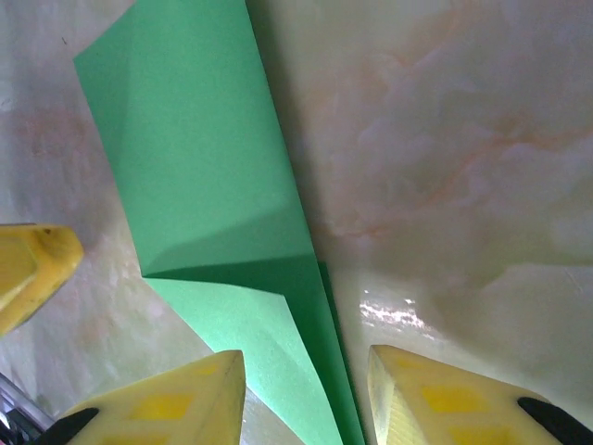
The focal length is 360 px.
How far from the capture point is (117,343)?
0.228 metres

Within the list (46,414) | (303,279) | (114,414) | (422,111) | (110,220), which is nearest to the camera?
(114,414)

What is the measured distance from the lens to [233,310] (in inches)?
5.38

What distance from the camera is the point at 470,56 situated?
3.20 inches

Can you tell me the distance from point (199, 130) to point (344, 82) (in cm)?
5.4

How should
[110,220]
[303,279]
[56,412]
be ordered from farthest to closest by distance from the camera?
[56,412] → [110,220] → [303,279]

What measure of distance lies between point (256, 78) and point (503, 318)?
0.096 meters

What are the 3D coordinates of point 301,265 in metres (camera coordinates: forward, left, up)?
(0.117, -0.001, -0.014)

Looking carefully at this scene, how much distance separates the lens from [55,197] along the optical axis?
228mm

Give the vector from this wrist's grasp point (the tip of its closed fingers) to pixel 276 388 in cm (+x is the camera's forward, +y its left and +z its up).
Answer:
(4.3, 1.0, -2.6)

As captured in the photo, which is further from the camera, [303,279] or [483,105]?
[303,279]

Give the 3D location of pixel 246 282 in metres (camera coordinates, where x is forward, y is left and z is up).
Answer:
(0.129, 0.019, -0.021)

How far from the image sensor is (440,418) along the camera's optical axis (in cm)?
5.9

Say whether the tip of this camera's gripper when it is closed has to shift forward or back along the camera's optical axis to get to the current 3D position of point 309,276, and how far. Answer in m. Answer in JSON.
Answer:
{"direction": "forward", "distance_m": 0.024}

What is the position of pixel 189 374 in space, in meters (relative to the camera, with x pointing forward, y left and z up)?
(0.077, 0.024, -0.032)

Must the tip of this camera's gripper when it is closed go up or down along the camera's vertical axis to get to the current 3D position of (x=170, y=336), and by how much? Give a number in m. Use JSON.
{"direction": "down", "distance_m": 0.023}

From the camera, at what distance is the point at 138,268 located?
0.190 metres

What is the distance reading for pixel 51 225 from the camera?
0.173 m

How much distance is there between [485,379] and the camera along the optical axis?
7.1 centimetres

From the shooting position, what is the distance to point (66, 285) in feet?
0.830

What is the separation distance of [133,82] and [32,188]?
0.162 metres

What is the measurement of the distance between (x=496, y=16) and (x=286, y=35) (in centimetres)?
5.6

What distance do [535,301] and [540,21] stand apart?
2.43 inches

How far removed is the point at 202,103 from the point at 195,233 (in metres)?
0.049

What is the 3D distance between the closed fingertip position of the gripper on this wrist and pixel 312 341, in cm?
2.7

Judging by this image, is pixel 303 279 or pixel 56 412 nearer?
pixel 303 279

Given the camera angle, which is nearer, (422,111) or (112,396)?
(112,396)
